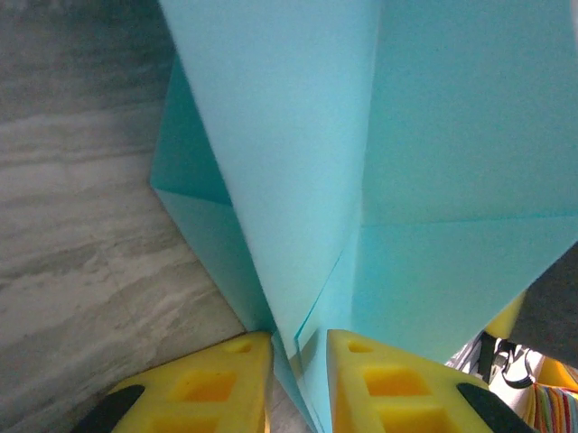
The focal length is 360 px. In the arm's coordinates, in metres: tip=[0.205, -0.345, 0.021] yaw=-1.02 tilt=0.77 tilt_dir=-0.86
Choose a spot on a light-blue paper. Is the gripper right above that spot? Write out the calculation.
Light-blue paper: pixel (380, 191)
Spot straight below the gripper: (298, 350)
Gap right in the image ≈ 0.022 m
Gap up in the image ≈ 0.040 m
Image right, in the arm's axes = (cos(yaw), sin(yaw)) = (cos(-1.02), sin(-1.02)) = (0.523, -0.852)
Image up, in the arm's axes = (-sin(yaw), cos(yaw)) = (0.852, 0.523)
Move = gap right · image right + gap up · image up = 0.022 · (0.523, -0.852) + 0.040 · (0.852, 0.523) = (0.046, 0.002) m
New position = tip + move = (0.205, -0.345) + (0.046, 0.002) = (0.251, -0.343) m
Distance to move = √(0.046² + 0.002²) = 0.046 m
Lined up (within 0.02 m)? 0.046 ≥ 0.02, so no
